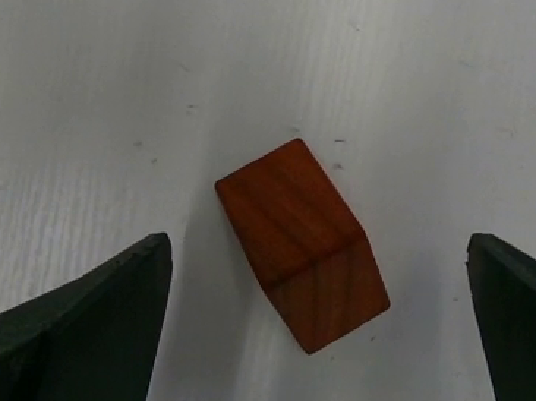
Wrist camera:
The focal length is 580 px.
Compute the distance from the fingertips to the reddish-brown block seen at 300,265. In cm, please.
1.3 centimetres
